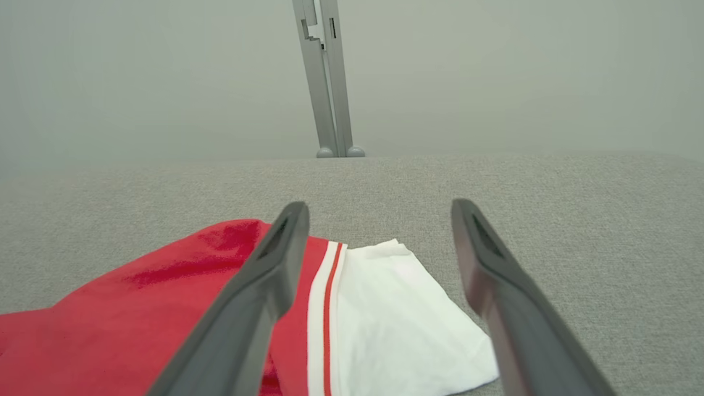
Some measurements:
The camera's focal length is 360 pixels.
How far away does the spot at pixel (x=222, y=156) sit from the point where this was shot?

Maybe 83.7 cm.

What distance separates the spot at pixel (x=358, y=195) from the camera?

Its depth is about 38.0 cm.

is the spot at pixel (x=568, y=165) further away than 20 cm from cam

yep

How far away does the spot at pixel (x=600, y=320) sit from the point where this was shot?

About 23.1 cm.

